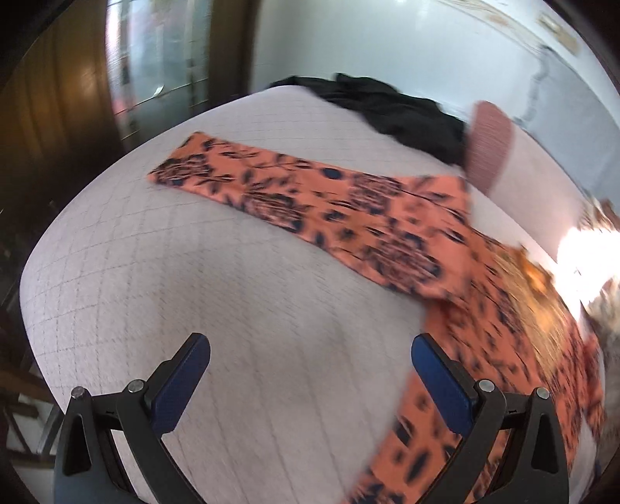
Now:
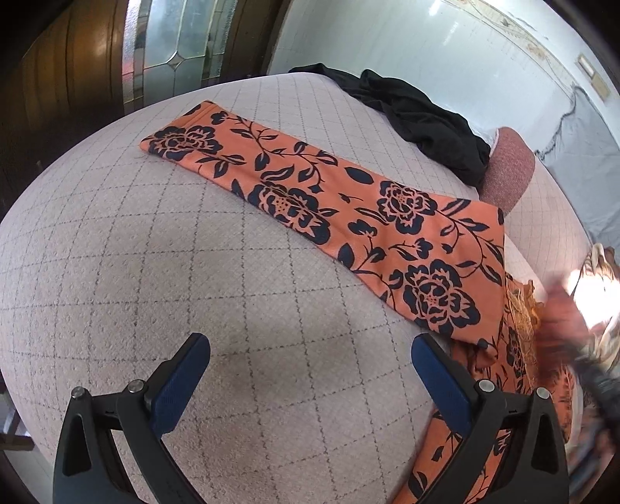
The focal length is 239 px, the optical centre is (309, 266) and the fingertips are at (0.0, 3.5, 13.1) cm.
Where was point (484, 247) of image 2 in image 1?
[449, 215]
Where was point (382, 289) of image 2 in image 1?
[354, 262]
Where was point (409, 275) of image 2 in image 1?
[379, 248]
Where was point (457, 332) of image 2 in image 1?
[424, 289]
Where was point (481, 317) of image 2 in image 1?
[446, 274]
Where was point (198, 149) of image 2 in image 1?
[195, 174]
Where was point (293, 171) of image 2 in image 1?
[274, 180]
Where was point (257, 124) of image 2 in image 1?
[242, 144]
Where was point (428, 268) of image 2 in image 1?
[396, 240]
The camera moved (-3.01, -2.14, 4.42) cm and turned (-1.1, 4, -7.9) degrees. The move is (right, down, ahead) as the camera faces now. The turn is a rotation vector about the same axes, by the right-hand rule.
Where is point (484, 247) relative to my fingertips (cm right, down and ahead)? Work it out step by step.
Same point in image 1: (449, 215)
Lens distortion: too large to triangulate
Estimated depth ≈ 18.2 cm
Right of the camera ≈ 16.7 cm
Down from the camera ≈ -1.8 cm
Offset = (right, down, depth) - fingertips = (16.7, -1.8, 18.2) - (0.0, 3.5, 13.1) = (16.7, -5.3, 5.1) cm
Between the fingers? no
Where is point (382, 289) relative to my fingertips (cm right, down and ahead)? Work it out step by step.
Same point in image 1: (354, 262)
Lens distortion: small
Without the rotation = (354, 262) rotated by (1.1, -4, 7.9) degrees = (337, 263)
Shift in x = 337 - 382 = -45 px
Pixels from centre = 337 - 309 = 28 px
Depth = (focal length · move right - pixels from centre · move ahead) / shift = (239 · (-3.01) - 28 · 4.42) / (-45) = (-719.39 - 123.76) / (-45) = -843.15 / (-45) = 18.7 cm
Right of the camera ≈ 5.9 cm
Down from the camera ≈ 1.8 cm
Offset = (right, down, depth) - fingertips = (5.9, 1.8, 18.7) - (0.0, 3.5, 13.1) = (5.9, -1.7, 5.6) cm
Between the fingers? no
